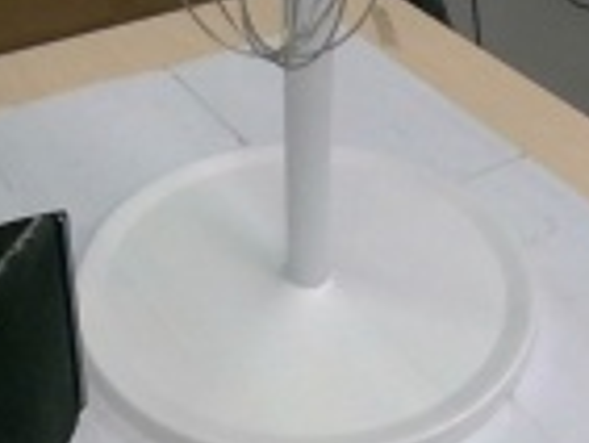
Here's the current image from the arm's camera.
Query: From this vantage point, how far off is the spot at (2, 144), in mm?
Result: Around 517 mm.
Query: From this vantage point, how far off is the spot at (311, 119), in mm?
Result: Around 363 mm.
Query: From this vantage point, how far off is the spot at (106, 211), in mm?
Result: Around 470 mm.
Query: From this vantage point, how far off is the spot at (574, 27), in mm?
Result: Around 2048 mm.
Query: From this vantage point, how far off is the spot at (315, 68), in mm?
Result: Around 349 mm.
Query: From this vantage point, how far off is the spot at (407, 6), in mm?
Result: Around 696 mm.
